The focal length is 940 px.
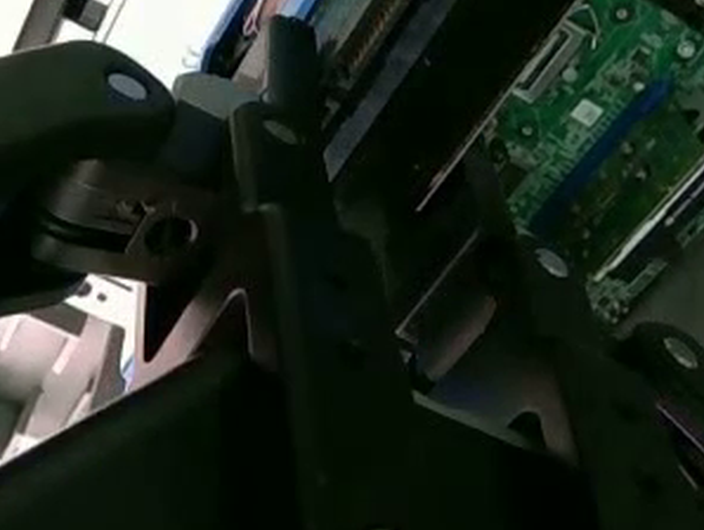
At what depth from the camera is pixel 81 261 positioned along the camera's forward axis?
106mm

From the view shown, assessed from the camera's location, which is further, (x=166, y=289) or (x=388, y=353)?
(x=166, y=289)

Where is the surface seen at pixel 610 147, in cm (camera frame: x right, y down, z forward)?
(13.0, -6.0, 47.6)

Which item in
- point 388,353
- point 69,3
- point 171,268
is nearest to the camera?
point 388,353

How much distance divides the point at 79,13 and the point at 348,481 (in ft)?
0.821

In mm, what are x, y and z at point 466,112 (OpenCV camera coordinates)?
(16, -22, 135)

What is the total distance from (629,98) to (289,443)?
1.428 ft

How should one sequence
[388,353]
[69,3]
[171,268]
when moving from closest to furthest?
[388,353] → [171,268] → [69,3]

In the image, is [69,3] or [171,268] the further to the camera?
[69,3]

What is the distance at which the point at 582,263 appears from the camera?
460 millimetres

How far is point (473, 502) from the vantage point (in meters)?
0.085

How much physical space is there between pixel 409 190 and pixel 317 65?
0.023 metres

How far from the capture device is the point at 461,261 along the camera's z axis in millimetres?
133

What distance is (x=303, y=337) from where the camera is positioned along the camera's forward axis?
83 mm

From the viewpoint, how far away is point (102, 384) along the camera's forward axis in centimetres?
49.2

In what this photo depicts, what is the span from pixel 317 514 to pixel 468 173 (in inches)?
3.21

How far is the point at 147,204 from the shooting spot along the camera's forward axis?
10.7cm

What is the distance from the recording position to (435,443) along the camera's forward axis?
0.291ft

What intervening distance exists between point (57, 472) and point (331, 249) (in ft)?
0.124

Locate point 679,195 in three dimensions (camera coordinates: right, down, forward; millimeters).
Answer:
(146, -32, 425)

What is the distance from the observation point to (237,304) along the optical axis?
0.312 ft

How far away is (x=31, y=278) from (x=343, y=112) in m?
0.053
